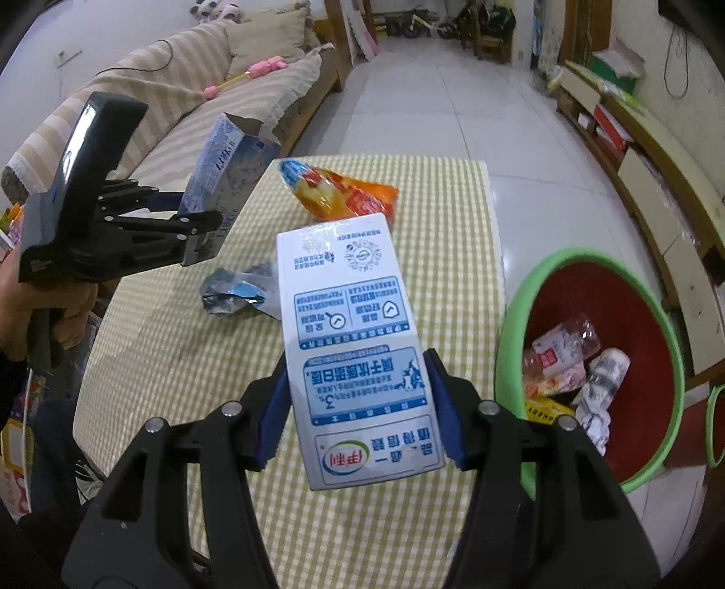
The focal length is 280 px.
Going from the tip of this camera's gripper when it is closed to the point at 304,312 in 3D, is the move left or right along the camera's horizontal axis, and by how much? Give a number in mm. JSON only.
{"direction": "left", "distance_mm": 23}

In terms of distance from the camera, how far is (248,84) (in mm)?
1012

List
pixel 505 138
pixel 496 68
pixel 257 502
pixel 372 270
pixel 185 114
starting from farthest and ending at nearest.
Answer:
1. pixel 496 68
2. pixel 505 138
3. pixel 185 114
4. pixel 257 502
5. pixel 372 270

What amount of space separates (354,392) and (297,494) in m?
0.166

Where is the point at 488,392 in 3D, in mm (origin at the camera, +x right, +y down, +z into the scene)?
(104, 89, 200)

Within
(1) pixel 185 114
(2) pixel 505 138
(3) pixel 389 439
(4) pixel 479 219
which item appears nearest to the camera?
(3) pixel 389 439

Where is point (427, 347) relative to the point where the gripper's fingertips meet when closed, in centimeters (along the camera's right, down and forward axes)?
(5.6, 1.7, 10.1)

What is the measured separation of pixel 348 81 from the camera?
5.881 feet

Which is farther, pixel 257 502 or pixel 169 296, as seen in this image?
pixel 169 296

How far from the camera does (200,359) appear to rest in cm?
25.2

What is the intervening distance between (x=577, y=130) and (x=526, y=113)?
0.362 meters

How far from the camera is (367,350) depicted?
0.098 meters

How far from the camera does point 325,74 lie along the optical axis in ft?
4.123

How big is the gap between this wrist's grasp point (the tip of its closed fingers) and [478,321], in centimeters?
14.9

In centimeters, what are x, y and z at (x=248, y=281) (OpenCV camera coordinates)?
(-10.6, -0.3, 25.1)

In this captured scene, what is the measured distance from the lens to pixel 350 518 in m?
0.162

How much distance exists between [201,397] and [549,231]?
104.8 cm

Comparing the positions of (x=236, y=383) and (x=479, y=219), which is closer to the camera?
(x=236, y=383)

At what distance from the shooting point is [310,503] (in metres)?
0.171

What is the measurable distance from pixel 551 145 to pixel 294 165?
1.463 m

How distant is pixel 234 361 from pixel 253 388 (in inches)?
7.42

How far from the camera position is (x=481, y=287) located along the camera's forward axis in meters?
0.252

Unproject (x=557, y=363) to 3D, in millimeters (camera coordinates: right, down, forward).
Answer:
(231, 94, 260)

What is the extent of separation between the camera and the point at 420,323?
243 mm

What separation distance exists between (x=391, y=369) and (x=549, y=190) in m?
1.193

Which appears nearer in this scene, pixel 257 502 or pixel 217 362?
pixel 257 502

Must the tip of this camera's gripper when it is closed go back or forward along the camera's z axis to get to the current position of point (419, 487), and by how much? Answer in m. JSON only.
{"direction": "forward", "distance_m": 0.041}
